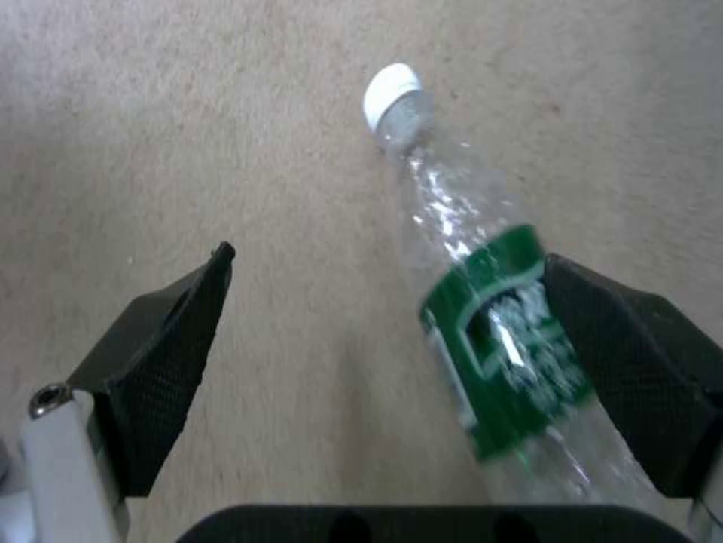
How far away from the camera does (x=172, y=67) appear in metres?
0.220

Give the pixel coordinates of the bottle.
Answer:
[482, 332]

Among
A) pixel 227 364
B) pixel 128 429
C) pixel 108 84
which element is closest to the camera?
pixel 128 429

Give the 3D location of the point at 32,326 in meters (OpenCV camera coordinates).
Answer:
(-0.170, 0.022, 0.188)

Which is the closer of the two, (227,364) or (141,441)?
(141,441)

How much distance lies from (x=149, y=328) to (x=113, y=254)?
143 mm

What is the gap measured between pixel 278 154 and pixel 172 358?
13.9 cm

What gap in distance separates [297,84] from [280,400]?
135mm

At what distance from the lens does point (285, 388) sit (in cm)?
17.9

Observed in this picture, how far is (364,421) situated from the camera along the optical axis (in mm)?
175

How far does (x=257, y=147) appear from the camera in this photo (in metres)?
0.209

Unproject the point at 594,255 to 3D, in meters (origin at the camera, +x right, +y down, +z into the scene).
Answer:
(0.116, -0.006, 0.183)

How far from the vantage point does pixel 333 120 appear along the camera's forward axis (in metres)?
0.209

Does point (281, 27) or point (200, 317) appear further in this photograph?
point (281, 27)

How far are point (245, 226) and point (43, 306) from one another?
0.354 ft

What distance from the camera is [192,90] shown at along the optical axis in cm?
21.8

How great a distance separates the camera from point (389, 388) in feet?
0.581

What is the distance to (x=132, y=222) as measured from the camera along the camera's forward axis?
200mm
